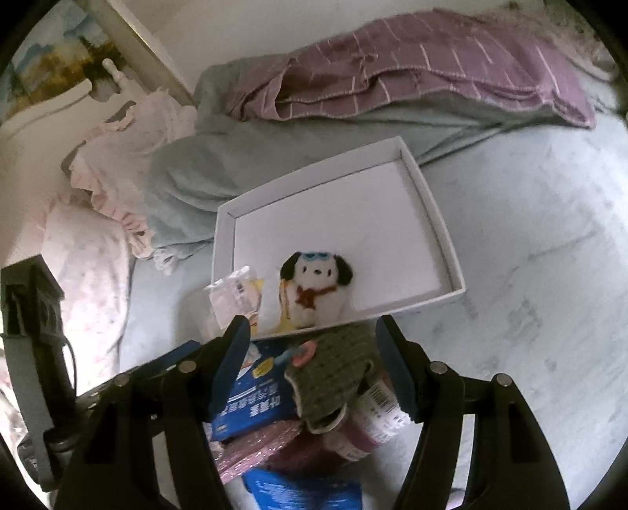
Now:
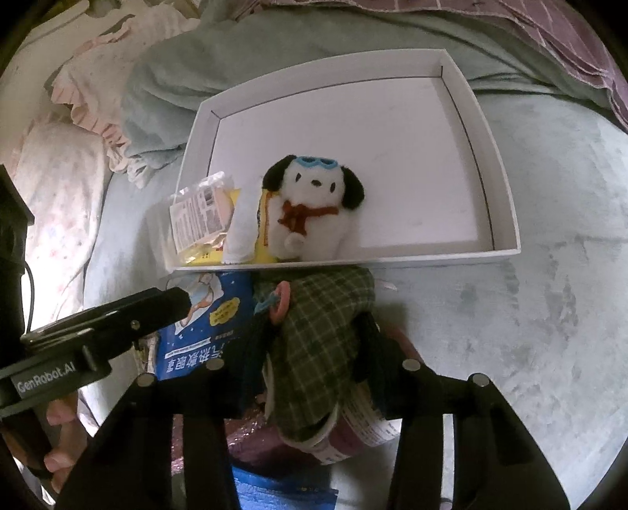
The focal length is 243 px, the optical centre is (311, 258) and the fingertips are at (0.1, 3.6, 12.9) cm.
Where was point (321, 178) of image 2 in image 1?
[320, 268]
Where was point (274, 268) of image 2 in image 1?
[297, 333]
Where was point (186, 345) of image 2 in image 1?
[236, 394]
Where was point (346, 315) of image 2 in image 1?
[349, 356]
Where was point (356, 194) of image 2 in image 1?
[347, 274]
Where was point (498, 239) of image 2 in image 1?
[454, 283]
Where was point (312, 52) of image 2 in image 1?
[300, 160]
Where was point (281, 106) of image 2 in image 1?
[283, 206]
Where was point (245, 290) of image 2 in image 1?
[277, 351]
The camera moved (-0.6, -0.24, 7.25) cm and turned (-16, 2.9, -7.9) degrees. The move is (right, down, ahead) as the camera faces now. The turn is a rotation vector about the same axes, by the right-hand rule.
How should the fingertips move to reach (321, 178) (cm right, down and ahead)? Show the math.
Same point in image 1: (320, 268)
Lens distortion: too large to triangulate
Depth by eye: about 15.6 cm
Right of the camera: about 0.6 cm
Down from the camera: about -5.4 cm
Offset = (right, down, depth) - fingertips = (0.6, -5.4, 15.6) - (0.1, 3.6, 12.9) = (0.5, -9.0, 2.7) cm
Between the fingers? no
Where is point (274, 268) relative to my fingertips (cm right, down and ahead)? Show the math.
Same point in image 1: (297, 333)
Lens distortion: small
With the camera's turn undone = (297, 333) rotated by (16, -2.9, 7.9) degrees = (280, 260)
Parallax in y = 260 - 268 = -8 px, too small to triangulate
Depth by eye: about 15.5 cm
Right of the camera = (x - centre x) * depth / focal length = (274 - 311) * 15.5 / 243 = -2.4 cm
Down from the camera = (y - centre y) * depth / focal length = (268 - 258) * 15.5 / 243 = 0.6 cm
Offset = (right, down, depth) - fingertips = (-2.4, 0.6, 15.5) - (0.1, 3.6, 12.9) = (-2.5, -3.0, 2.6) cm
Between the fingers? no
